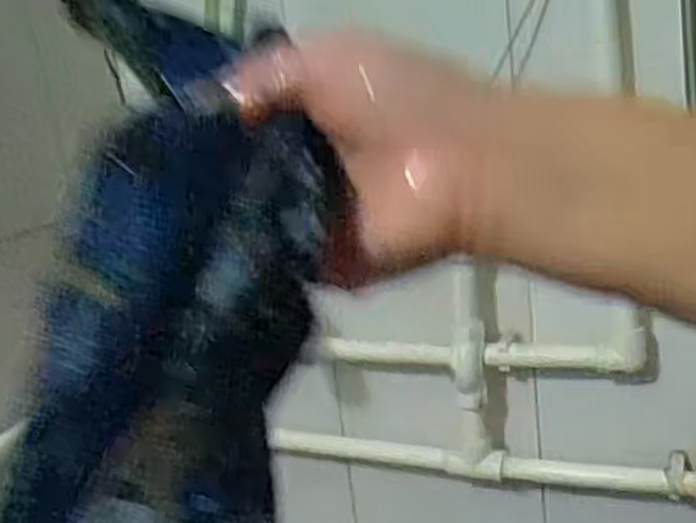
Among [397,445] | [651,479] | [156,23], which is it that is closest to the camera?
[156,23]

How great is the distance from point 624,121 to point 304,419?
80.3 cm

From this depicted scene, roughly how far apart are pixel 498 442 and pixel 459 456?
0.163 feet

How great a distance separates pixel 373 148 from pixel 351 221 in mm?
25

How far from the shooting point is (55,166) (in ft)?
3.088

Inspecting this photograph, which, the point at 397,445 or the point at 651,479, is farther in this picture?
the point at 397,445

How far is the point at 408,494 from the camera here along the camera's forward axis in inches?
46.85

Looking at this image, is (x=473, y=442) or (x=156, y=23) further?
(x=473, y=442)

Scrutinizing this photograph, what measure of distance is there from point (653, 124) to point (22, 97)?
0.787m

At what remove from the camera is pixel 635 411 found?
3.056 feet

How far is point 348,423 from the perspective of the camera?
104.1 cm

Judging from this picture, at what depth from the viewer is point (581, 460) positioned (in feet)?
3.179

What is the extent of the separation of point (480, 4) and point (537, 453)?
559mm

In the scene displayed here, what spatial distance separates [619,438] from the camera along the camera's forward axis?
948 millimetres

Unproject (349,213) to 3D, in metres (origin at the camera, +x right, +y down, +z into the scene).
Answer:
(0.001, -0.016, 0.301)

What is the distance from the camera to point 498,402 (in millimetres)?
963

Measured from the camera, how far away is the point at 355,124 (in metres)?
0.297

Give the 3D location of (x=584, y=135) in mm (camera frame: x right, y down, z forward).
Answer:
(78, -41, 298)

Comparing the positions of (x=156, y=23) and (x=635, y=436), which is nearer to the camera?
(x=156, y=23)

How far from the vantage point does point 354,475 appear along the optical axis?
46.54 inches

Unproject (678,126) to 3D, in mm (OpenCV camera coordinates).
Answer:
(111, -45, 304)

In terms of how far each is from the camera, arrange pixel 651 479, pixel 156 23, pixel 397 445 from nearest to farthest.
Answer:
1. pixel 156 23
2. pixel 651 479
3. pixel 397 445

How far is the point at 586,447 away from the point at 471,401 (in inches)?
5.31
